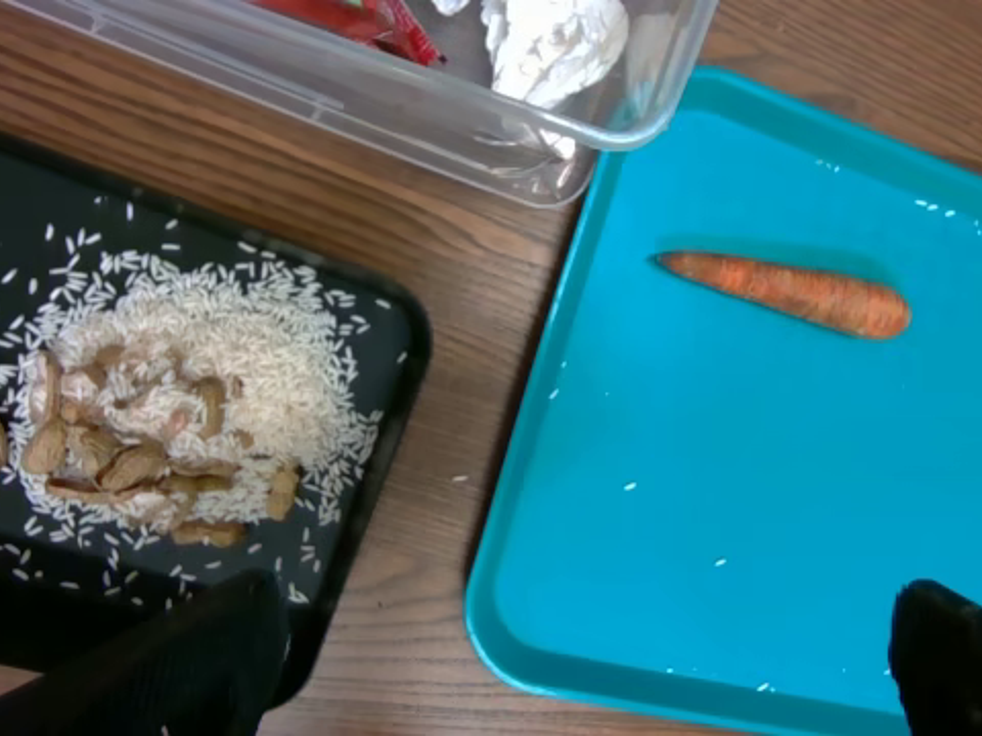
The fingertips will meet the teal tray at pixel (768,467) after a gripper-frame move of 91 mm right, 121 mm down and 211 mm forward.
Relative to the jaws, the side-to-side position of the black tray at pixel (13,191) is 223 mm left.
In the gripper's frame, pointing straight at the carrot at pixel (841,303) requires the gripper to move down.
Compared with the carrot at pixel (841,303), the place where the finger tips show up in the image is lower.
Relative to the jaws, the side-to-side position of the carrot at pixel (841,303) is 117 mm right.
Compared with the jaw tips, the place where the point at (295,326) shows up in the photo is higher.
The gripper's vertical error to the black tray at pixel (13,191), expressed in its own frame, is 22 mm up.
